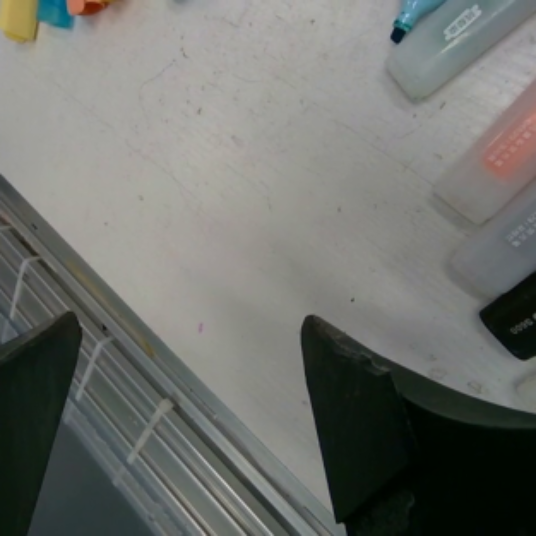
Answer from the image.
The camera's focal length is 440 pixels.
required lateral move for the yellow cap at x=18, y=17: left
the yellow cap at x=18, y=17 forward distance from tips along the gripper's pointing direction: 235 mm
